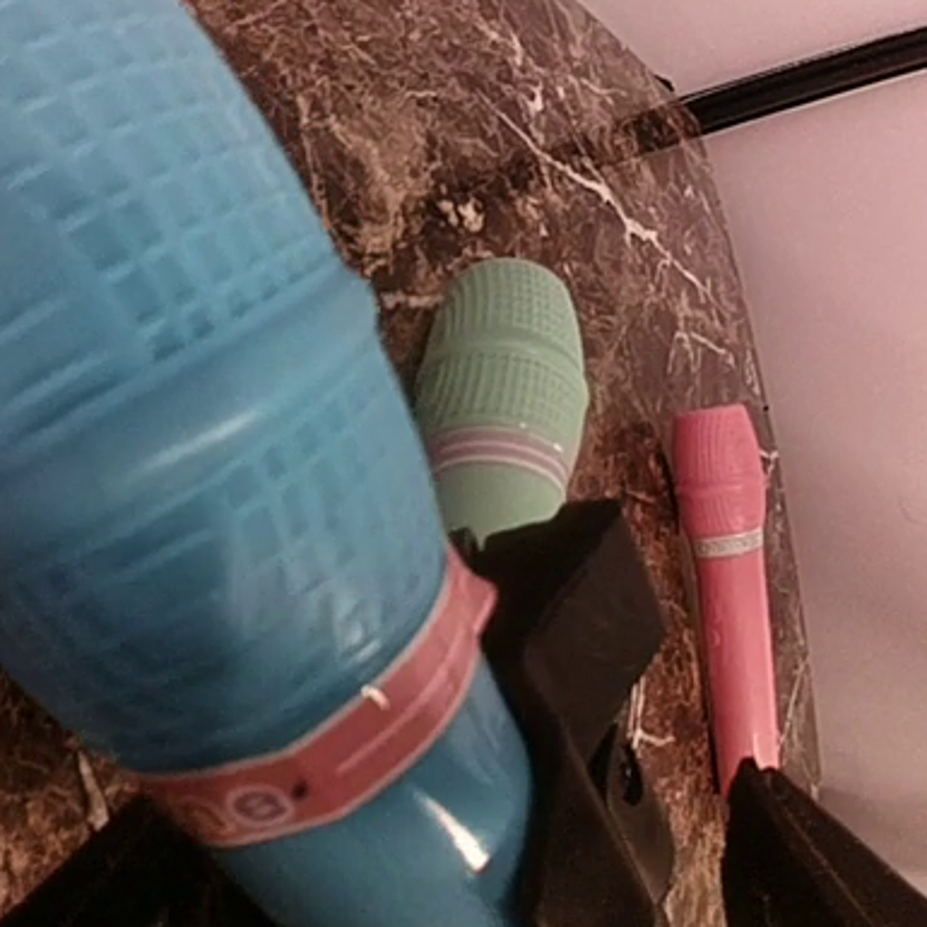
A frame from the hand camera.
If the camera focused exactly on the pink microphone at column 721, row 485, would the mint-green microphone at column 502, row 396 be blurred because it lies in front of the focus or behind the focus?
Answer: In front of the focus
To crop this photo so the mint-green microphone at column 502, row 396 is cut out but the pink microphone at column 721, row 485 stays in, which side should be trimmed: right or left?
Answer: Left
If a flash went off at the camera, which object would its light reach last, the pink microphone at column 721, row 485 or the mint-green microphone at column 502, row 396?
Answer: The pink microphone
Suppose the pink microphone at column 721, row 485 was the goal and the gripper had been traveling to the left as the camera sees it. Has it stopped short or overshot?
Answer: Overshot
